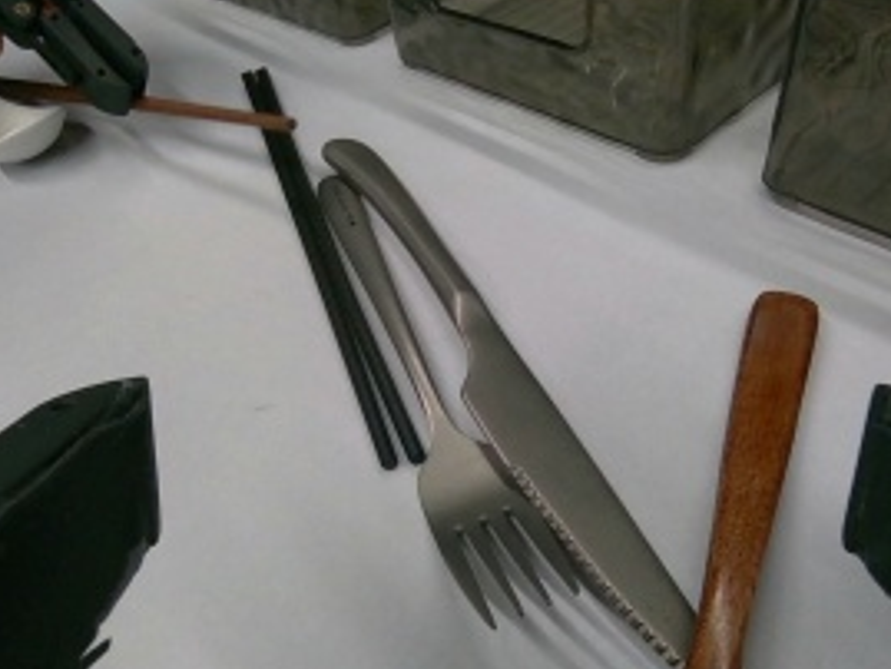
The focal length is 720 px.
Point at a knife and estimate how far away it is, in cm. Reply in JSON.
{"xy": [561, 481], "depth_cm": 16.4}
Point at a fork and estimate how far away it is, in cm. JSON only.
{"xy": [481, 521], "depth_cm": 16.3}
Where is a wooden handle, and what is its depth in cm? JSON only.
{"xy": [740, 514], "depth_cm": 14.8}
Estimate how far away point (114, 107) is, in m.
0.296
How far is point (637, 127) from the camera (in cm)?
23.8
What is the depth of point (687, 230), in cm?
21.7
